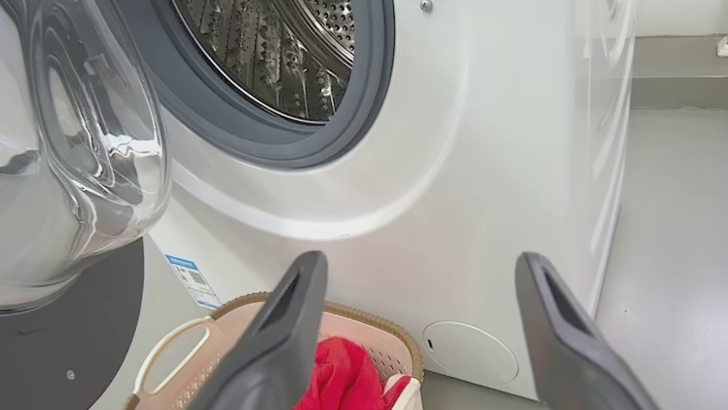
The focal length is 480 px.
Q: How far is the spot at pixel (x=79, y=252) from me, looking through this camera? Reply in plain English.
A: In camera coordinates, the spot at pixel (x=79, y=252) has a depth of 0.339 meters.
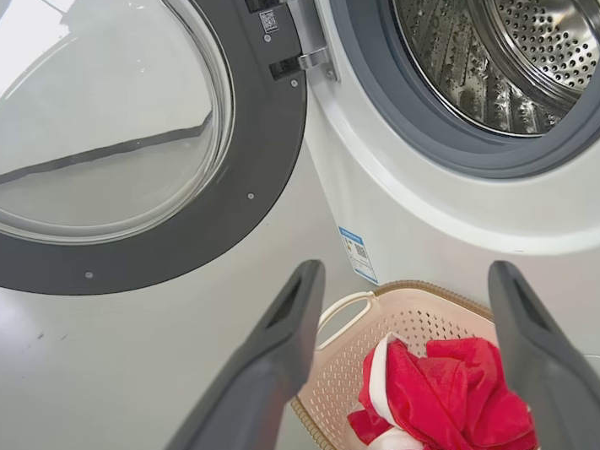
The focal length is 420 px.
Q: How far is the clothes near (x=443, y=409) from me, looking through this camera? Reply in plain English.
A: In camera coordinates, the clothes near (x=443, y=409) has a depth of 0.399 meters.
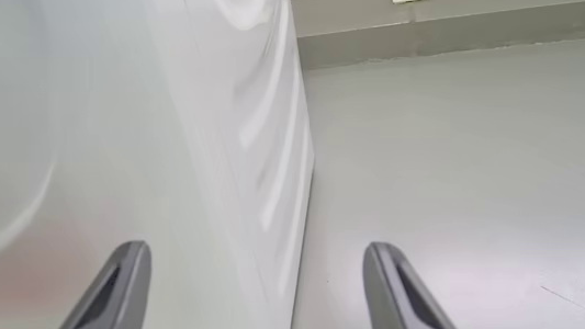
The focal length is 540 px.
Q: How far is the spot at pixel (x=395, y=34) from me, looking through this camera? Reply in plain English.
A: In camera coordinates, the spot at pixel (x=395, y=34) has a depth of 1.158 meters.
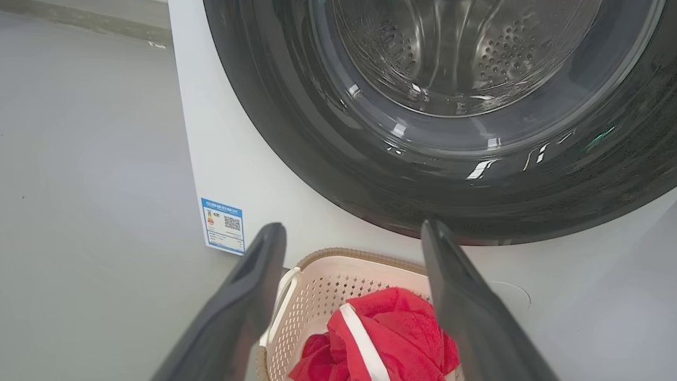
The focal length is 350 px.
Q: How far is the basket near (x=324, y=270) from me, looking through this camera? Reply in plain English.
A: In camera coordinates, the basket near (x=324, y=270) has a depth of 0.512 meters.
